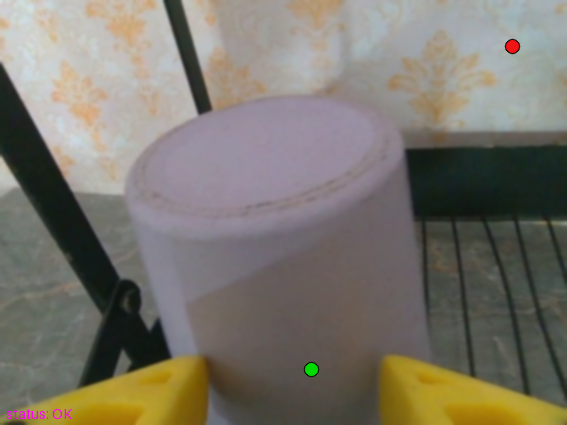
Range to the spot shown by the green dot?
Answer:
86mm
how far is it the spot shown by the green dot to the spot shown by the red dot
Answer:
223mm
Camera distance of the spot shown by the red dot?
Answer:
231mm
